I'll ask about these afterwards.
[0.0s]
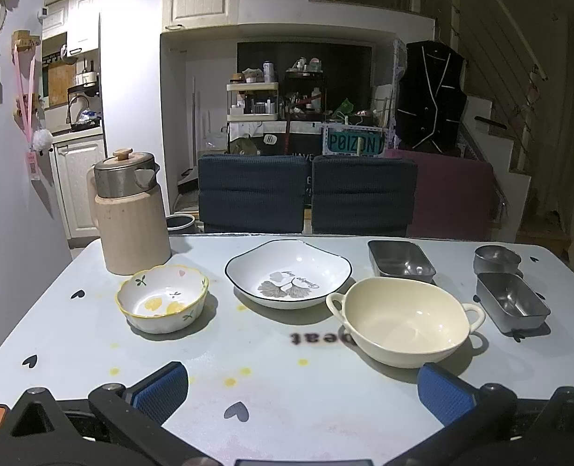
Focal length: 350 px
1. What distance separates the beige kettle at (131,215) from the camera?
around 59.4 centimeters
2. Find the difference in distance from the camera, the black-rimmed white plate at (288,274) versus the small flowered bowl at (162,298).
around 9.5 centimeters
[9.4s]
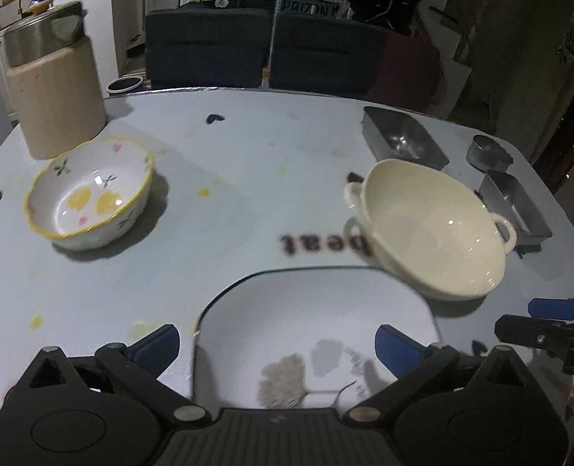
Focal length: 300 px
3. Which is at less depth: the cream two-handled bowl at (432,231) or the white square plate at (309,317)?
the white square plate
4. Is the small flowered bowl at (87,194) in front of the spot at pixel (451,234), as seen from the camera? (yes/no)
yes
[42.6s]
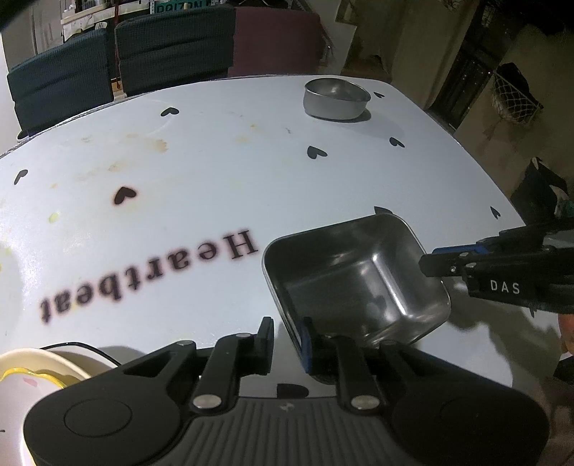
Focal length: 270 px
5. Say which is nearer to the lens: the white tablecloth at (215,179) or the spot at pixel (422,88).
the white tablecloth at (215,179)
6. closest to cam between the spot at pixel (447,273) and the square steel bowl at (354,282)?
the spot at pixel (447,273)
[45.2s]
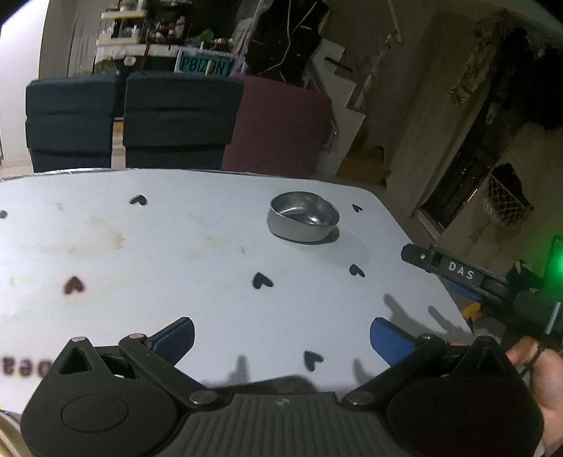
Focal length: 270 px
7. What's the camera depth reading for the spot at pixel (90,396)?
around 4.3 centimeters
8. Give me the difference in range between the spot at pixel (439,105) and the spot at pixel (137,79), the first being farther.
around 136.9 centimeters
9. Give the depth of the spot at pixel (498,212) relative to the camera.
around 118.1 centimeters
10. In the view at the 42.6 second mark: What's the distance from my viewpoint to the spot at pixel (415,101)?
around 197.1 centimeters
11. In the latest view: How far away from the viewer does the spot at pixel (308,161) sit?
around 206.4 centimeters
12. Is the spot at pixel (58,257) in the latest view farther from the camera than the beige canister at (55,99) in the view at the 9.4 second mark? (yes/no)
no
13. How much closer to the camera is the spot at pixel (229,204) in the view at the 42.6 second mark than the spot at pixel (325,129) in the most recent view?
169.0 centimeters
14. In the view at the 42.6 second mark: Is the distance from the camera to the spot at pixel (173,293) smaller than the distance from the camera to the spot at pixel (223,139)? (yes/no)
yes
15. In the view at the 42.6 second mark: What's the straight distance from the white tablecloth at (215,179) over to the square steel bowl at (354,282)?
around 16.9 centimeters
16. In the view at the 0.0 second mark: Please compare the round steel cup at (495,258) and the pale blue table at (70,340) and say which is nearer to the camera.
the pale blue table
